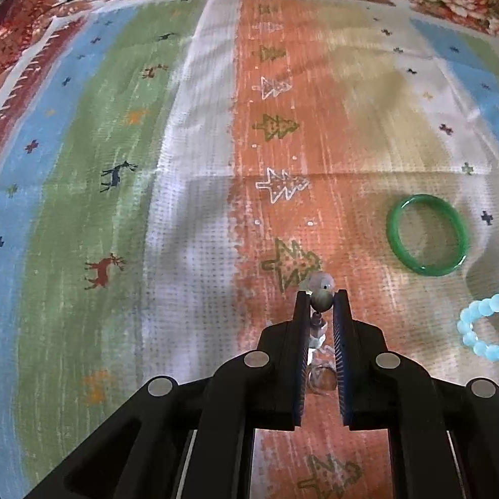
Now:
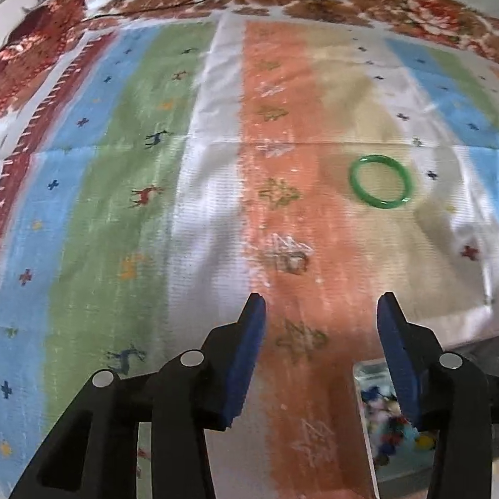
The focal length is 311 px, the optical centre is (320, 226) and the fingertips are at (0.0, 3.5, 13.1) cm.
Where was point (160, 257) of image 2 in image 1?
[131, 376]
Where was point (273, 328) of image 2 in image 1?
[294, 468]
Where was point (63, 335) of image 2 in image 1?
[40, 461]
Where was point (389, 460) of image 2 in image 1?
out of view
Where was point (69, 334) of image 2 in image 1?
[46, 460]
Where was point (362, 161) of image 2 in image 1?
[402, 203]
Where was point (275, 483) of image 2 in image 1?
out of view
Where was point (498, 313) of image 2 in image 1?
out of view
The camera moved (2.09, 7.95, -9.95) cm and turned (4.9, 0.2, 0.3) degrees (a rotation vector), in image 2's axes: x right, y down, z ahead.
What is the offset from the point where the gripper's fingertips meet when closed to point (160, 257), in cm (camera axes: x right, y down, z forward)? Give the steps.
Same point in image 1: (131, 376)
Lens distortion: too large to triangulate
Depth by eye ≈ 24.4 cm
Right of the camera ≈ -14.0 cm
Down from the camera ≈ 2.6 cm
From the fingertips = (right, down, depth) - fingertips = (-14.0, 2.6, 24.4) - (0.0, 3.5, 13.1) = (-14.0, -0.9, 11.3) cm
Between the fingers? no
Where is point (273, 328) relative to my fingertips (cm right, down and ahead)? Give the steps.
Same point in image 1: (294, 468)
Lens distortion: too large to triangulate
Depth by eye ≈ 23.4 cm
Right of the camera ≈ -3.7 cm
Down from the camera ≈ 8.0 cm
From the fingertips = (right, down, depth) - fingertips = (-3.7, 8.0, 23.4) - (0.0, 3.5, 13.1) = (-3.7, 4.5, 10.3) cm
Between the fingers? no
